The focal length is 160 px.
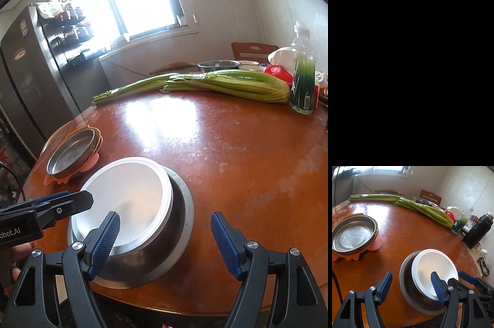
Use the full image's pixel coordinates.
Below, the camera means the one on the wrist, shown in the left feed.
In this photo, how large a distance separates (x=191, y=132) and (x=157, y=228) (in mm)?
221

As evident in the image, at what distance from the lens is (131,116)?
426 millimetres

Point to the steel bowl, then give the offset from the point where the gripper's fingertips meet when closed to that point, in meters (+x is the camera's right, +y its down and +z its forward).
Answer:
[163, 252], offset (-0.004, 0.024, -0.021)

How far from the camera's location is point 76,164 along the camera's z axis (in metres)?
0.250

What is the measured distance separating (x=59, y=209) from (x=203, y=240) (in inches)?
5.60

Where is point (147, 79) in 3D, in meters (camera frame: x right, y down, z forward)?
(-0.064, -0.334, 0.546)

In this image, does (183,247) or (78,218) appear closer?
(183,247)

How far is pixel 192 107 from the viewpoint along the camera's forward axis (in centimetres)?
36.8

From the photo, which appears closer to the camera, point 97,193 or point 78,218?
point 78,218

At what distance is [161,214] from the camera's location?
11.4cm

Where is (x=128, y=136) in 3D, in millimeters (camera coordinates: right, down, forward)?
(-83, -64, 346)

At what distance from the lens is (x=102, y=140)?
30.0 cm

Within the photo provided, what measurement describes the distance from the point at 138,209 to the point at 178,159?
0.114 meters

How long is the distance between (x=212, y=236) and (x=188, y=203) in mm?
52

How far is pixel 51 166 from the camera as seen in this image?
291 mm

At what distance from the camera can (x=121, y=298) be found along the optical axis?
11.5 cm

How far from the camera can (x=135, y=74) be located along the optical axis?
4.167 ft
